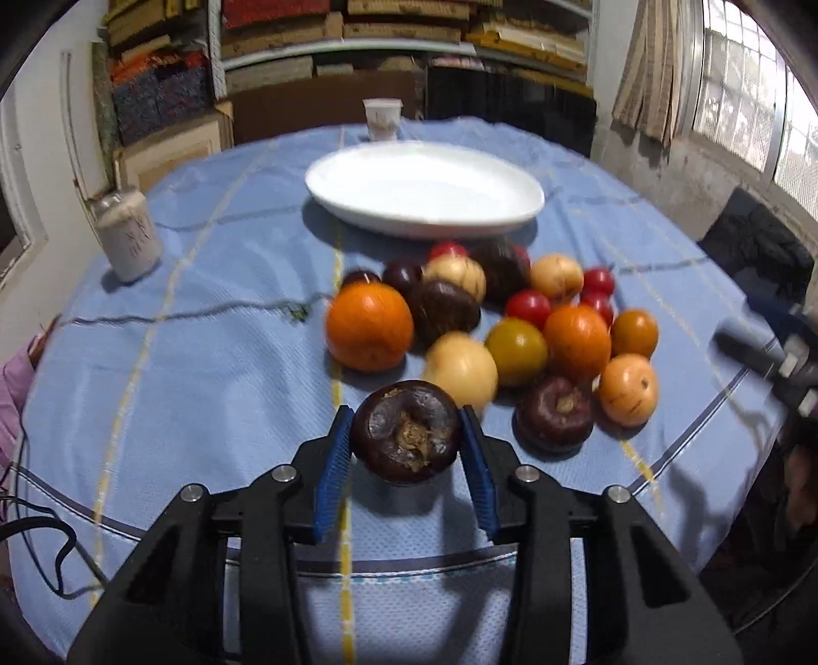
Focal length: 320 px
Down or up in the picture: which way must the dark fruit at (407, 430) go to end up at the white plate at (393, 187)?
Up
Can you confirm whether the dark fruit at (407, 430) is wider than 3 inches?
No
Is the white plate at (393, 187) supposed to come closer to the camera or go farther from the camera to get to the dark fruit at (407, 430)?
Closer
